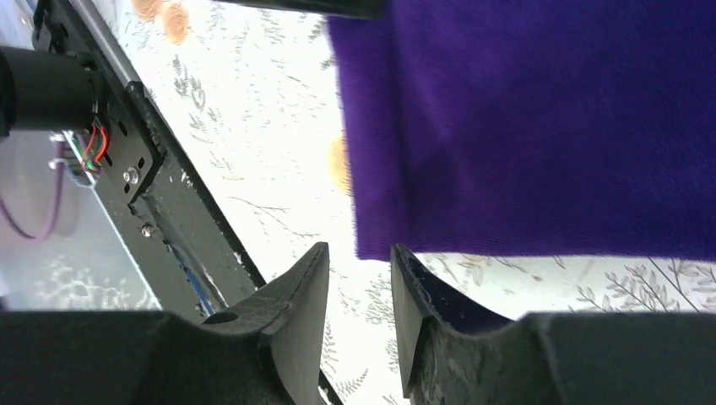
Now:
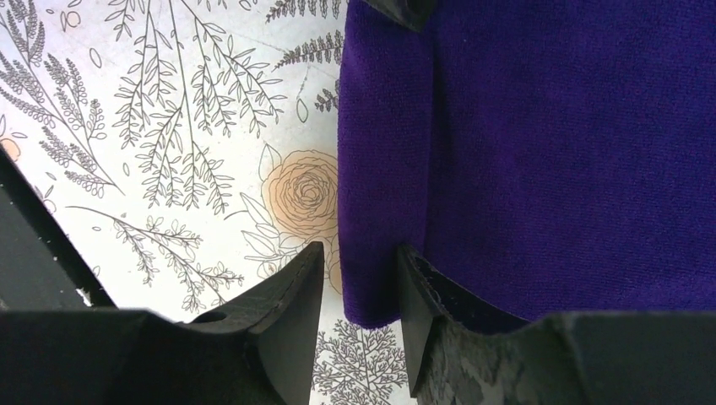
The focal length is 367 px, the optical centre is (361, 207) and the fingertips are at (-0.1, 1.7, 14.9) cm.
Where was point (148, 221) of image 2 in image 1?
[264, 200]
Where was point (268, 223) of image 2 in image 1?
[329, 188]
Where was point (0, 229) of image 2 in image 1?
[197, 217]
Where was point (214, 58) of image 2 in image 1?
[283, 80]
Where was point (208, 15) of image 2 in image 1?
[276, 55]
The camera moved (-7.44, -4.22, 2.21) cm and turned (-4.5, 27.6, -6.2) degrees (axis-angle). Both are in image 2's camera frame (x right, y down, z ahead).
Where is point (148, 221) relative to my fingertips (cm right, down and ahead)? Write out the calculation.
In image 1: (264, 200)
Lens distortion: small
Corrected for the turn = (264, 200) rotated by (4.5, -27.6, 6.2) degrees = (28, 138)
Shift in x = 28 - 148 = -120 px
Pixels from centre = 28 - 361 = -333 px
Depth = (focal length * move right - pixels from centre * move ahead) / shift = (367 * (-7.44) - (-333) * 2.21) / (-120) = (-2730.48 - (-735.93)) / (-120) = -1994.55 / (-120) = 16.6 cm
Right of the camera = (x - centre x) * depth / focal length = (148 - 361) * 16.6 / 367 = -9.6 cm
Down from the camera = (y - centre y) * depth / focal length = (221 - 207) * 16.6 / 367 = 0.6 cm
Offset = (right, down, depth) - fingertips = (-9.6, 0.6, 16.6) - (-0.1, 1.7, 14.9) = (-9.5, -1.1, 1.7) cm
Between the fingers? no
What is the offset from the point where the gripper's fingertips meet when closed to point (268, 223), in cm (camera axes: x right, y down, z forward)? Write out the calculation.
In image 1: (329, 188)
Lens distortion: small
Corrected for the turn = (329, 188) rotated by (4.5, -27.6, 6.2) degrees = (130, 137)
Shift in x = 130 - 268 = -138 px
Pixels from centre = 130 - 361 = -231 px
Depth = (focal length * move right - pixels from centre * move ahead) / shift = (367 * (-7.44) - (-231) * 2.21) / (-138) = (-2730.48 - (-510.51)) / (-138) = -2219.97 / (-138) = 16.1 cm
Right of the camera = (x - centre x) * depth / focal length = (268 - 361) * 16.1 / 367 = -4.1 cm
Down from the camera = (y - centre y) * depth / focal length = (223 - 207) * 16.1 / 367 = 0.7 cm
Offset = (right, down, depth) - fingertips = (-4.1, 0.7, 16.1) - (-0.1, 1.7, 14.9) = (-4.0, -1.0, 1.2) cm
Between the fingers? no
